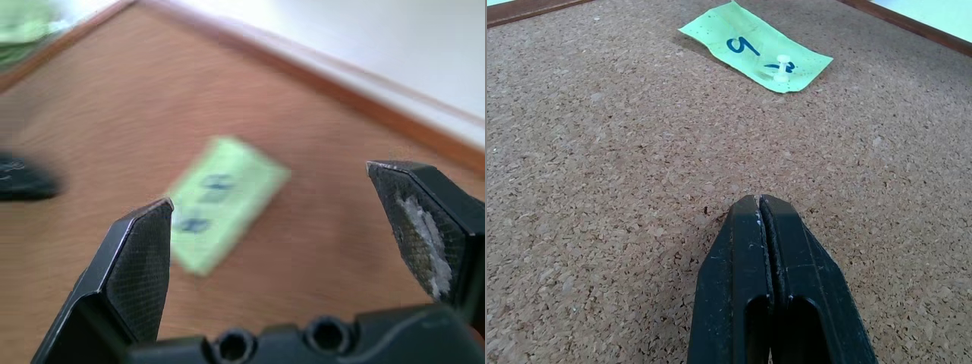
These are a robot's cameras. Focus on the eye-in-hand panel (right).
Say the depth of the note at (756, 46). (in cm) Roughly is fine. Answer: About 17 centimetres.
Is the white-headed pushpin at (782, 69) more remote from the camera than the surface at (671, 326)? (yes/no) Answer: Yes.
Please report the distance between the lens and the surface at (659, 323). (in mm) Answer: About 83 millimetres.
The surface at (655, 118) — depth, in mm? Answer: About 129 millimetres.
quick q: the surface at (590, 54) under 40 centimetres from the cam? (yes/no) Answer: Yes.
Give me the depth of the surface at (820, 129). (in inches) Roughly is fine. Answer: About 6 inches.
